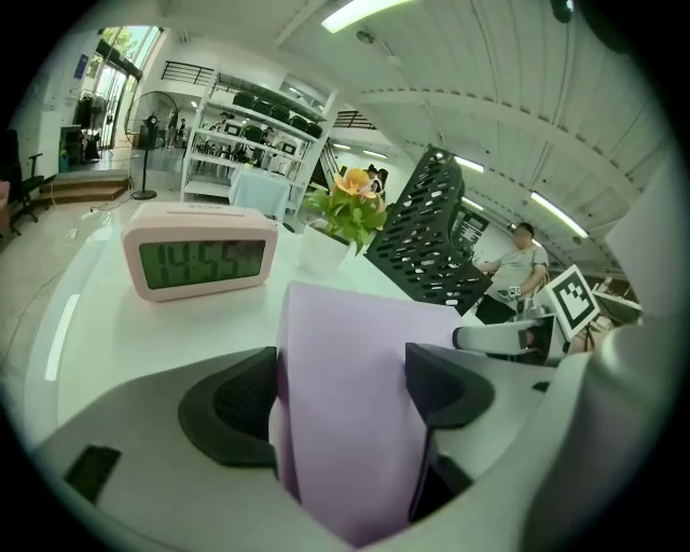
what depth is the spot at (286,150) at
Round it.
about 87 in
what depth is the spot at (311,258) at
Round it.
about 10 in
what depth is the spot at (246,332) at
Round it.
about 5 in
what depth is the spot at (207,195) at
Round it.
about 82 in
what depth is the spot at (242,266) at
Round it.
about 6 in
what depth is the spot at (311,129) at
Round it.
about 85 in
